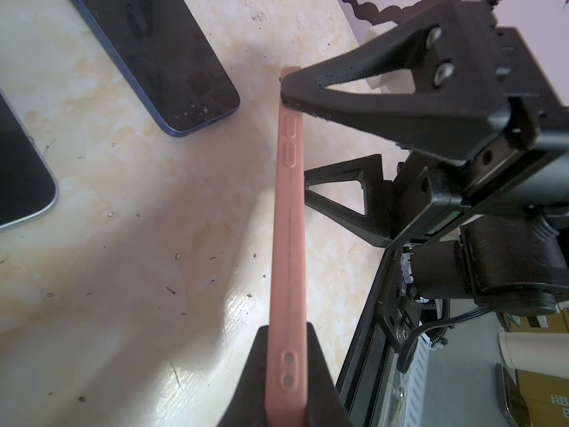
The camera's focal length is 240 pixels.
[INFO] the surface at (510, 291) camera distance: 22.1 centimetres
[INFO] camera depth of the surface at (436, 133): 8.5 centimetres
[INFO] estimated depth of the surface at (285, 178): 9.1 centimetres
